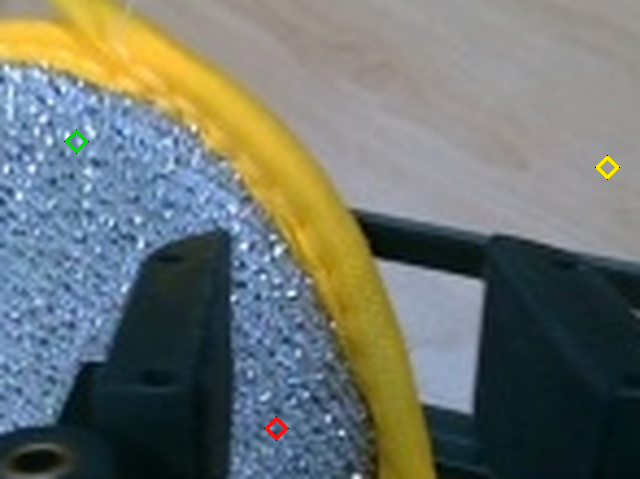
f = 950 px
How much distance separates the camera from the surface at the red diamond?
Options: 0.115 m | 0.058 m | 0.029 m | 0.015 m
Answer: 0.115 m
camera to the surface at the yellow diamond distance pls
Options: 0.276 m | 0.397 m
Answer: 0.276 m
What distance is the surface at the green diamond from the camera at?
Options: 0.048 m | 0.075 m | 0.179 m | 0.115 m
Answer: 0.115 m
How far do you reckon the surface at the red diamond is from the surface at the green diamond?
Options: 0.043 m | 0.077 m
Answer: 0.043 m
